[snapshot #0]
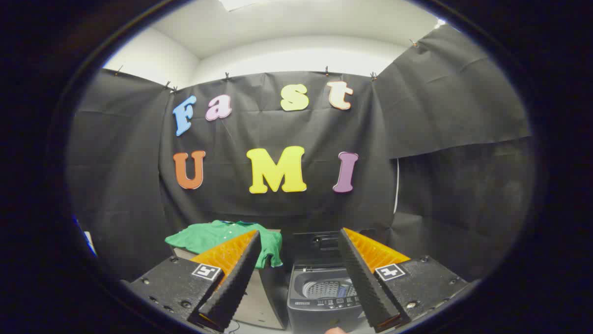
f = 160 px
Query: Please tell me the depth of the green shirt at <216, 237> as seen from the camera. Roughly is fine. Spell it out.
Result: forty-seven centimetres
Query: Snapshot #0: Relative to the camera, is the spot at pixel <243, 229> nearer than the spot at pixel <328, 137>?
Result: yes
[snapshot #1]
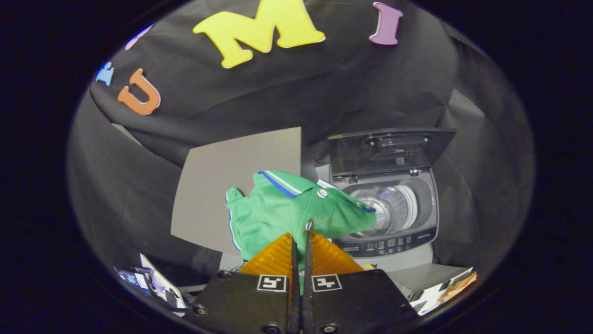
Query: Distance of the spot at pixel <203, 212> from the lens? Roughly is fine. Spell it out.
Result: twenty-eight centimetres
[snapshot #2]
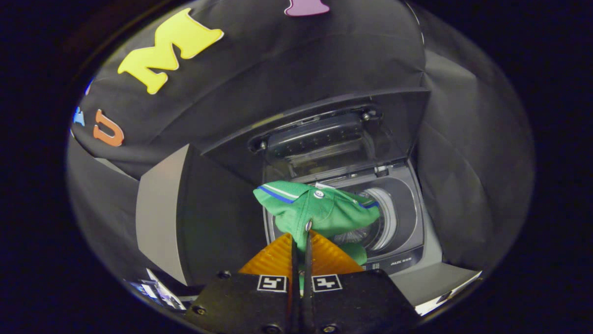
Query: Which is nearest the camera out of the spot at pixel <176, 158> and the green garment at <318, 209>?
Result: the green garment at <318, 209>
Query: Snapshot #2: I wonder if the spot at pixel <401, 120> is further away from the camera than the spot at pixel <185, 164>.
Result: no
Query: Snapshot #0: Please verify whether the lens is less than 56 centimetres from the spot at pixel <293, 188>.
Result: no
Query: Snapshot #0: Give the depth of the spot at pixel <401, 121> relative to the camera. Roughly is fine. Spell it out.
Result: seventy-six centimetres
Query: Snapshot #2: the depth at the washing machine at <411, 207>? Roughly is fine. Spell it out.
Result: twenty-seven centimetres
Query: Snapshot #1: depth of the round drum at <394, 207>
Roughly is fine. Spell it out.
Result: forty-nine centimetres
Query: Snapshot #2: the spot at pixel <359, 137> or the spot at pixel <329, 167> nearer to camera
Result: the spot at pixel <359, 137>
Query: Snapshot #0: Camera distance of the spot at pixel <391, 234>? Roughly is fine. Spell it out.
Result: eighty-eight centimetres
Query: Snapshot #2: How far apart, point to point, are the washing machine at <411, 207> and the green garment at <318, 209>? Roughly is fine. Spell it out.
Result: twenty-seven centimetres
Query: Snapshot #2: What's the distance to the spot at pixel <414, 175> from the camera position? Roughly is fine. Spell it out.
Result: twenty-seven centimetres
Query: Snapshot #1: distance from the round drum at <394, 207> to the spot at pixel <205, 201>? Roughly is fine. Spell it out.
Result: sixty centimetres
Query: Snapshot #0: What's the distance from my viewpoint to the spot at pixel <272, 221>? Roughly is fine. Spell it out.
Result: one hundred one centimetres
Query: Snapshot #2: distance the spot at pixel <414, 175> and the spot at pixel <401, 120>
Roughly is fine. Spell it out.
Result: seventeen centimetres
